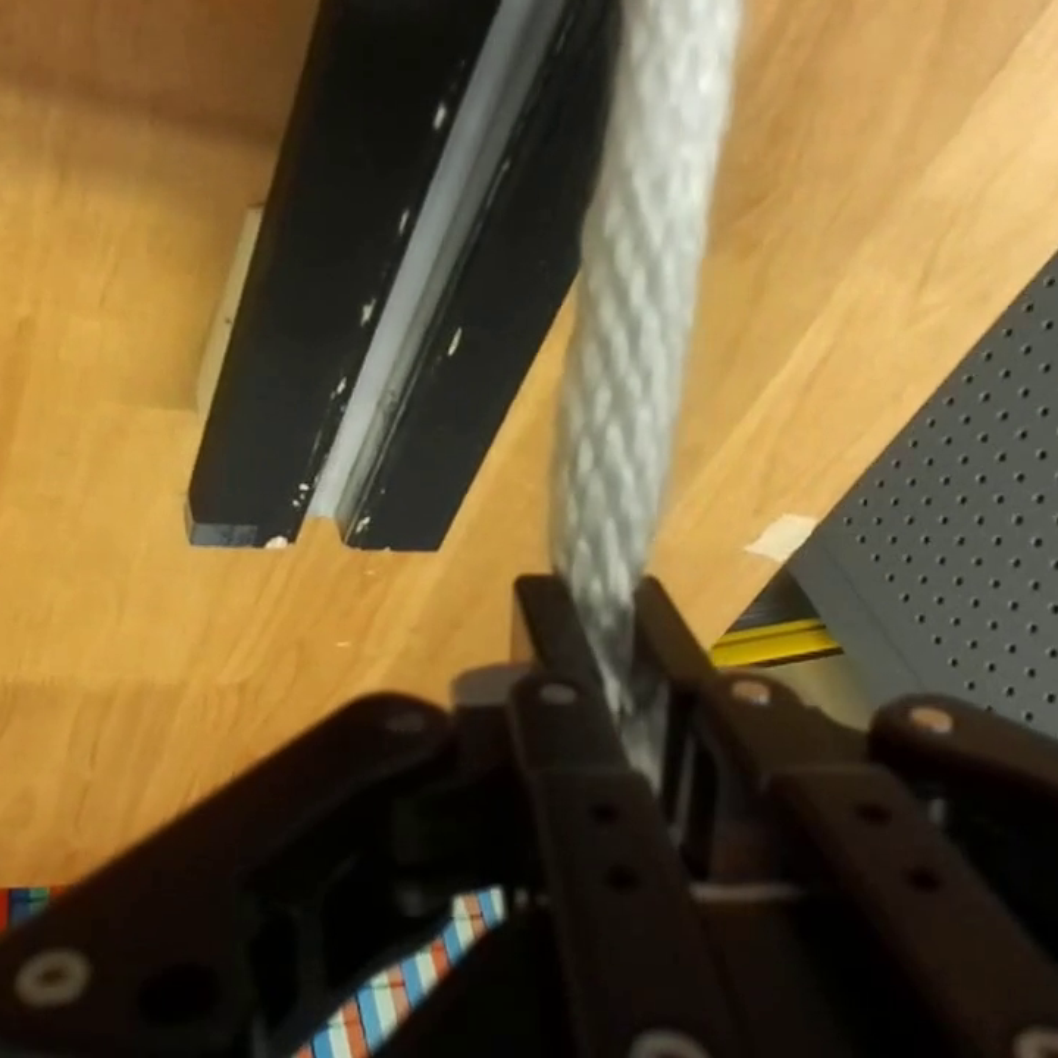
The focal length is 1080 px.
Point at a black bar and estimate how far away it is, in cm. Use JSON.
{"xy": [393, 53], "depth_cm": 18.7}
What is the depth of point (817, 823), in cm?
9.6
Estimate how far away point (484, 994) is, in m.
0.084
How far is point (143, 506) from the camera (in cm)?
32.9
